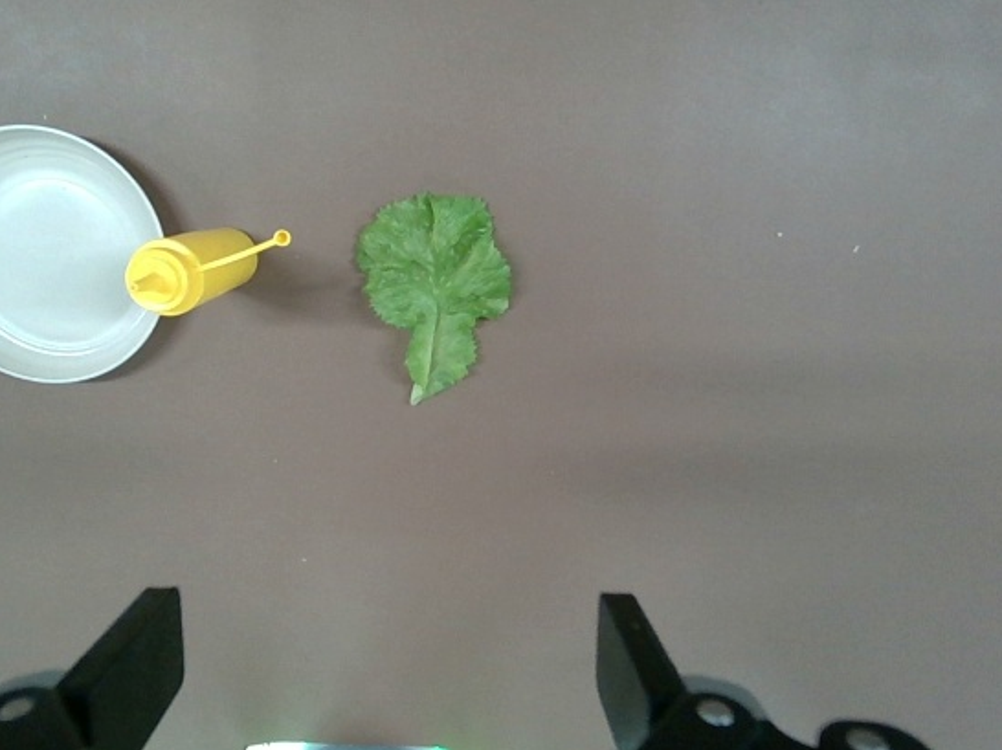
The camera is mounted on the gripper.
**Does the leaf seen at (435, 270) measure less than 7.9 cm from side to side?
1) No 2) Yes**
1

